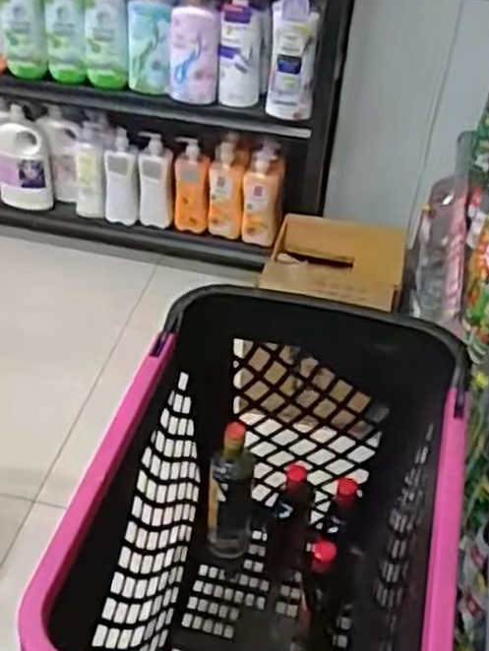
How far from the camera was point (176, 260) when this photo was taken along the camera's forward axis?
209.8cm

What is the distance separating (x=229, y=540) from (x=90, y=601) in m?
0.416

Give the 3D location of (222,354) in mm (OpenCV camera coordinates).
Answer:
(-30, 40, 1058)

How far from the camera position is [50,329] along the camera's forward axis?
2.236 m

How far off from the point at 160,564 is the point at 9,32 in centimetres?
127.7

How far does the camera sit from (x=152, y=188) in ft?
6.292

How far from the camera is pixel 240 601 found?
1.140 metres

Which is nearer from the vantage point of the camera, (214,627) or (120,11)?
(214,627)

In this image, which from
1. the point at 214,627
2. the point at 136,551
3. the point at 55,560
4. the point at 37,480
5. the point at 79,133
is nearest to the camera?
the point at 55,560

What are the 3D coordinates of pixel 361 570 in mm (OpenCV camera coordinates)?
(180, 376, 1170)

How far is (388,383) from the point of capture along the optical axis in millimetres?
1018

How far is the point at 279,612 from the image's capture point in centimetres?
112.6

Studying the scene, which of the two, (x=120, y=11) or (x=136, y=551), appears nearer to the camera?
(x=136, y=551)

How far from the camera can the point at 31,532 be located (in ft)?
4.919

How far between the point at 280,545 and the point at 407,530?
0.327 m

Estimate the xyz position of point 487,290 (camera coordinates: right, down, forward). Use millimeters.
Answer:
(358, -50, 1167)

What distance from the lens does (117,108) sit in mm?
1857

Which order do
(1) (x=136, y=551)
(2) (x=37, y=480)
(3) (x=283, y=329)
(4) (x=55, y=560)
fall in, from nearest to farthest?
(4) (x=55, y=560)
(1) (x=136, y=551)
(3) (x=283, y=329)
(2) (x=37, y=480)

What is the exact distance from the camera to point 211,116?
1758 mm

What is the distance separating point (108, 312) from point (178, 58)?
73.8 centimetres

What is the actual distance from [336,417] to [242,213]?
93.8cm

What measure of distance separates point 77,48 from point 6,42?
156 mm

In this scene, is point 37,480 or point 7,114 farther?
point 7,114
